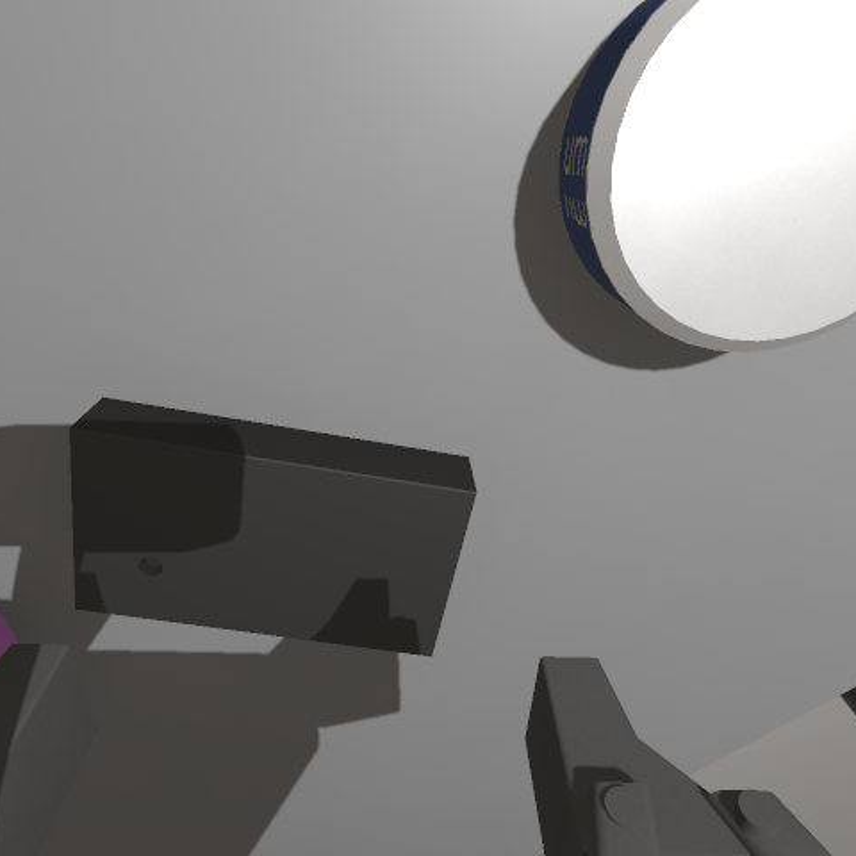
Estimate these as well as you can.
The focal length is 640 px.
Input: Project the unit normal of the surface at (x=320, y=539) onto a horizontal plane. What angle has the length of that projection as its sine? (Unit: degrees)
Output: 0
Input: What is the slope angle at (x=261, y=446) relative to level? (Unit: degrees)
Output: 90
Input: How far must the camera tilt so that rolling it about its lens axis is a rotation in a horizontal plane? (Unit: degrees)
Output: 25
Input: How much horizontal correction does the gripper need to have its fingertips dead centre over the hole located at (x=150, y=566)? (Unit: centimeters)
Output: 7.1
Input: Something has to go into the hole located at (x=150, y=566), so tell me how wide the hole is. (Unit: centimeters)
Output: 0.7
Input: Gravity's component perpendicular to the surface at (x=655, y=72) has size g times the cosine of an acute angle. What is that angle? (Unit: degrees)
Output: 1
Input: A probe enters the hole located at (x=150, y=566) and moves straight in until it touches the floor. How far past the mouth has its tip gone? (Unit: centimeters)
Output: 0.5
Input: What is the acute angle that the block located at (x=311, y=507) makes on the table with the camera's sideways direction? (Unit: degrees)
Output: 12
